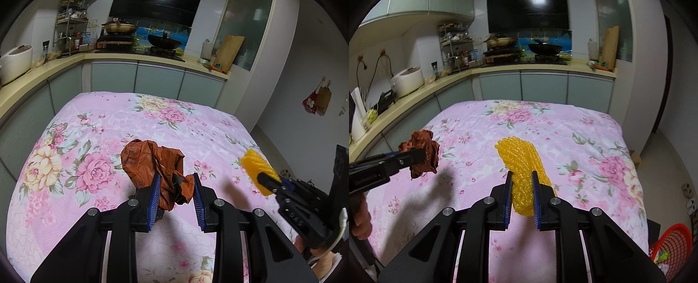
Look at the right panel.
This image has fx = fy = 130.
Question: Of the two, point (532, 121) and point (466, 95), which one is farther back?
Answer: point (466, 95)

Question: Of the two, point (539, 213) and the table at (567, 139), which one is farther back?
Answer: the table at (567, 139)

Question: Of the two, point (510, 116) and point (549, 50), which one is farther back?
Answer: point (549, 50)

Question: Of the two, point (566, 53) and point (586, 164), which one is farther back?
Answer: point (566, 53)

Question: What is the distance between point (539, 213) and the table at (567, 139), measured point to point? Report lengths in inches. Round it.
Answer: 10 inches

